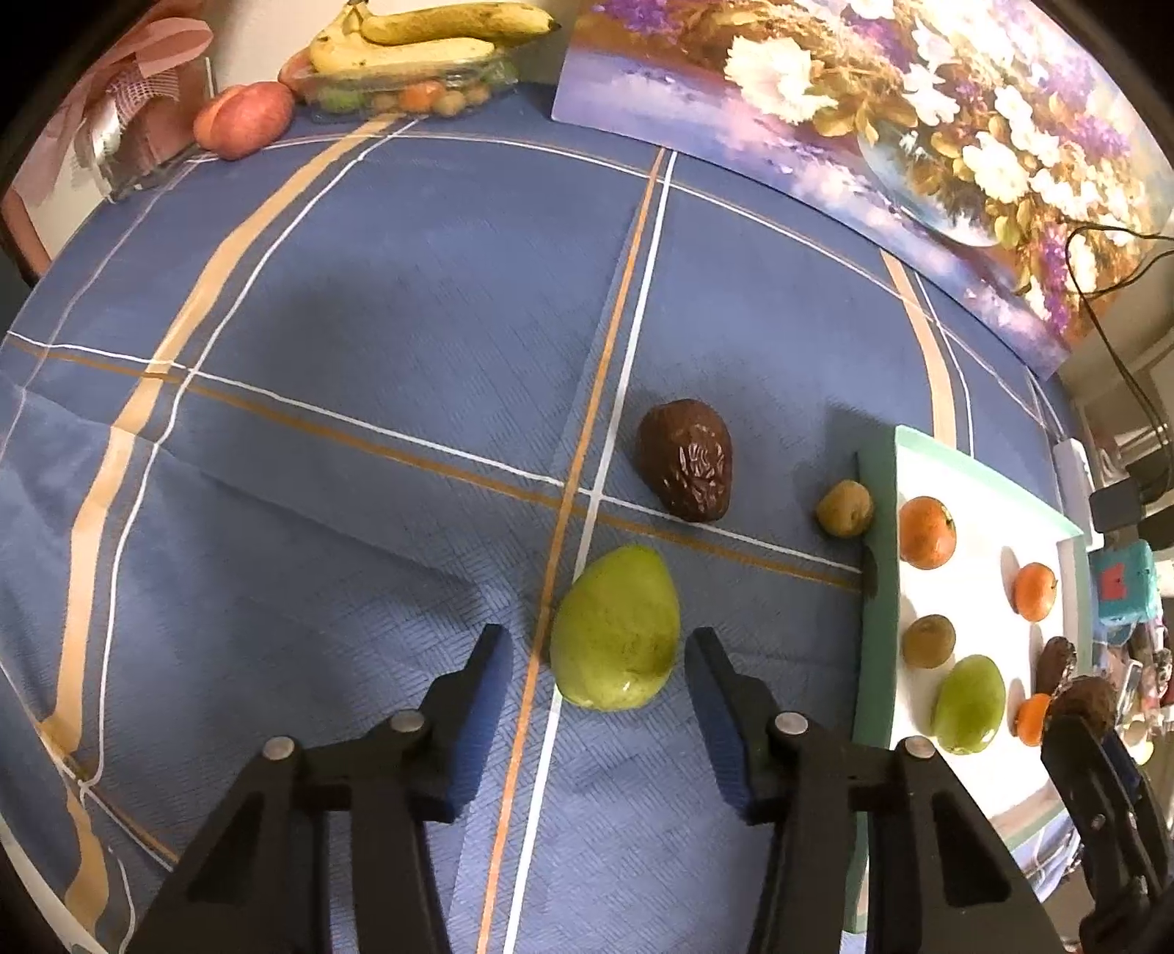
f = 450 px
<question>To switch this shot from landscape to portrait, suppose you rotate it a quarter turn to the left, counterclockwise. Would the green pear-shaped fruit @ (614, 638) then sit above or below the small brownish fruit @ (844, 507)?</question>
<answer>Below.</answer>
<question>In a mirrored copy of this image, which would be further left, the small brownish fruit @ (844, 507) or the green pear-shaped fruit @ (614, 638)?</question>
<answer>The small brownish fruit.</answer>
